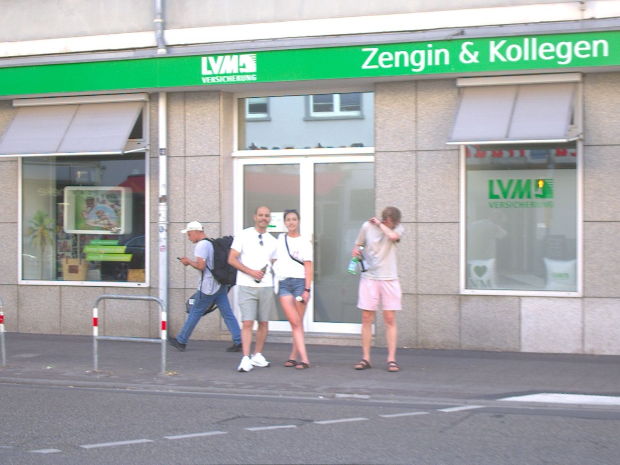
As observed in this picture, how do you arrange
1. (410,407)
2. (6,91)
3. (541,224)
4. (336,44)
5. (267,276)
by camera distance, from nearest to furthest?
1. (410,407)
2. (267,276)
3. (541,224)
4. (336,44)
5. (6,91)

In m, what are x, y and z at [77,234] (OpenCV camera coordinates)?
(-3.32, 0.03, 18.88)

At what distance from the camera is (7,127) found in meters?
18.9

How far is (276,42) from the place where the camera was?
56.0 feet

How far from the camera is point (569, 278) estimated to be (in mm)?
15529

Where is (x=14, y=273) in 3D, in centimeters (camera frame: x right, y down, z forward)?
(-419, 58, 1878)

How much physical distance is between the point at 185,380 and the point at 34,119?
19.2ft

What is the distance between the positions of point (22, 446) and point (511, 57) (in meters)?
7.95

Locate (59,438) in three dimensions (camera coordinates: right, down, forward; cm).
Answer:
(-191, 156, 1012)

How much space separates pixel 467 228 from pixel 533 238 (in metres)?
0.81

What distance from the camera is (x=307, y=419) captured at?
1153 centimetres

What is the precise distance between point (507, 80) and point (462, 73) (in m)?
0.55

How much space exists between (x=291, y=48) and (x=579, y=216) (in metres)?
4.27

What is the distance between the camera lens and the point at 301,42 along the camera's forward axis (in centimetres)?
1691

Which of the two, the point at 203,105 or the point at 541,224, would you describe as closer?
the point at 541,224

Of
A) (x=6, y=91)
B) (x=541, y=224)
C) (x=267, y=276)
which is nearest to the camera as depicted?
(x=267, y=276)

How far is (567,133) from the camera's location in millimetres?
15014

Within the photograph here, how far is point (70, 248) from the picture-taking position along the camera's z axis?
1949cm

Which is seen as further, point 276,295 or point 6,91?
point 6,91

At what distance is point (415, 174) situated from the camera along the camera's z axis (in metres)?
16.2

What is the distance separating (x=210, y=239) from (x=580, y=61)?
4.80m

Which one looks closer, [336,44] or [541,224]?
[541,224]

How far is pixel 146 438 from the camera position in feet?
33.4
